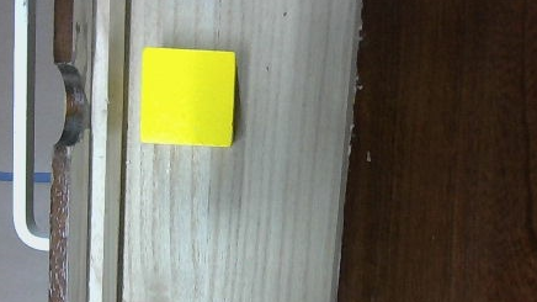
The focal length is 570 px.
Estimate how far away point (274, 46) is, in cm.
34.2
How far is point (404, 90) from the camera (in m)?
0.265
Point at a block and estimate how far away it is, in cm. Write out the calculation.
Position in the image: (187, 91)
Opposite edges: (185, 145), (189, 50)
Size in the image = sqrt((189 - 185)^2 + (145 - 50)^2) = 95 px
Actual size ≈ 4.9 cm
Distance from the camera = focal length * actual size / size in the image = 570 * 4.9 / 95 = 29.4 cm
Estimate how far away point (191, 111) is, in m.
0.297
